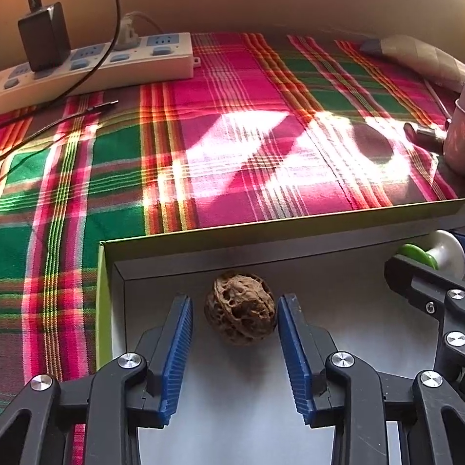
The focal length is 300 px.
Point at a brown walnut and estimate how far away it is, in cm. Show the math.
Position in the image: (241, 315)
Endpoints: (222, 273), (256, 341)
Size in the image = √((256 - 222)² + (341 - 273)²) = 76 px
Actual size ≈ 3.1 cm
Distance = focal length · actual size / size in the image = 300 · 3.1 / 76 = 12.2 cm
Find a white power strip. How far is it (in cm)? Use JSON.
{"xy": [144, 70], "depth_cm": 24.0}
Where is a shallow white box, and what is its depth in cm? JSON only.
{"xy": [283, 237], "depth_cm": 13.4}
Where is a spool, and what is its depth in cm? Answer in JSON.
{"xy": [437, 256], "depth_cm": 12.7}
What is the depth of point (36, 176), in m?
0.18
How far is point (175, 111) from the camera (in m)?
0.22
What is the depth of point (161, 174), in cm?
18.2
